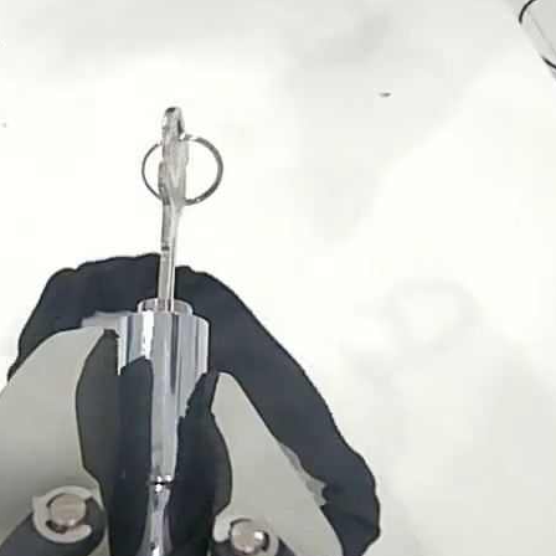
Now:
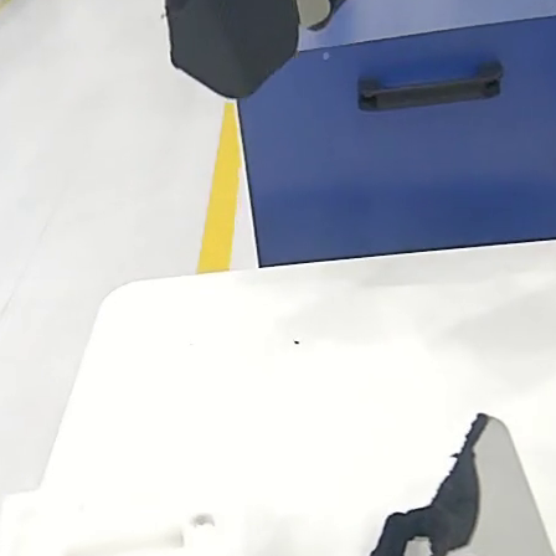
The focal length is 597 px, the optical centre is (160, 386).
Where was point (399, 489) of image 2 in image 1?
[102, 243]
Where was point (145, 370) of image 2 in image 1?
out of view
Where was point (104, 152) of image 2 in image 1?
out of view
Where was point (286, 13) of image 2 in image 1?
out of view
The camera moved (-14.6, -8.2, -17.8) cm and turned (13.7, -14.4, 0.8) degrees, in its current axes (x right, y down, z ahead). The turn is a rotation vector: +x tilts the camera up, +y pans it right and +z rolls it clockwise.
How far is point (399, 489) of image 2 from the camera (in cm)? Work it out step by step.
Same point in image 1: (102, 243)
Lens distortion: small
Corrected for the turn = (102, 243) rotated by (-13.7, 14.4, -0.8) degrees = (252, 388)
Shift in x = 252 − 399 = -147 px
Pixels from centre = 252 − 160 = 92 px
Depth = (focal length × move right − pixels from centre × move ahead) ÷ shift = (597 × (-14.6) − 92 × (-17.8)) ÷ (-147) = (-8716.2 − (-1637.6)) ÷ (-147) = -7078.6 ÷ (-147) = 48.2 cm
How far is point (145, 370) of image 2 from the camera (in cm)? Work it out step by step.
Same point in image 1: out of view, so can't triangulate
Depth by eye ≈ 64.8 cm
